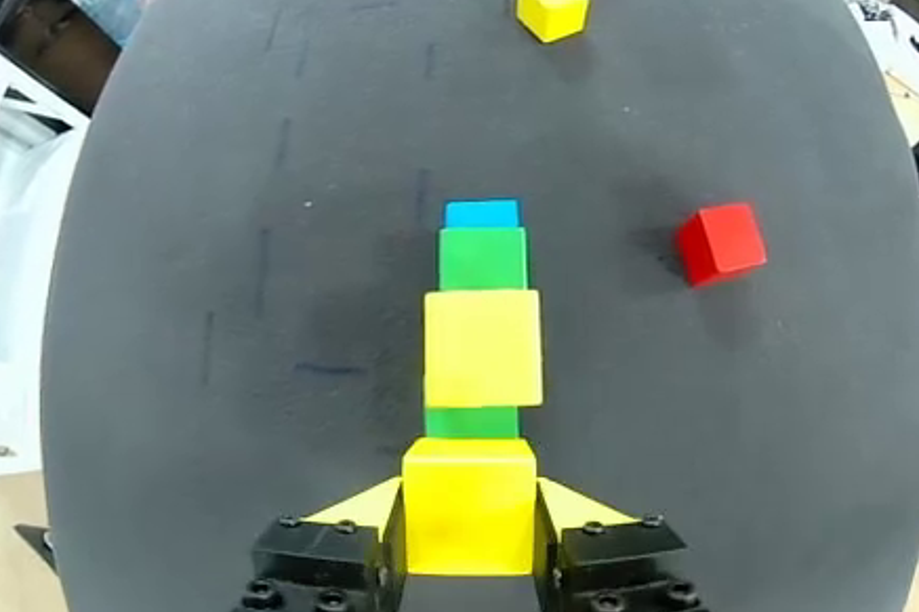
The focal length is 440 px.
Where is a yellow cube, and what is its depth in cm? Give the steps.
Position in the image: (482, 333)
Edges: (425, 349), (541, 349)
Apparent size = 541 - 425 = 116 px
Actual size ≈ 3.1 cm
Distance from the camera = focal length · actual size / apparent size = 440 · 3.1 / 116 = 11.8 cm
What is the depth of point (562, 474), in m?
0.19
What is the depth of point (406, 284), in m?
0.21
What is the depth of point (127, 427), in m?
0.21
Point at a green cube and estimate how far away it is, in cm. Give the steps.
Position in the image: (478, 255)
Edges: (440, 258), (526, 258)
Apparent size = 526 - 440 = 86 px
Actual size ≈ 2.9 cm
Distance from the camera = focal length · actual size / apparent size = 440 · 2.9 / 86 = 14.8 cm
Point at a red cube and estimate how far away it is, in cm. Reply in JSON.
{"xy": [722, 245], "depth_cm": 17.5}
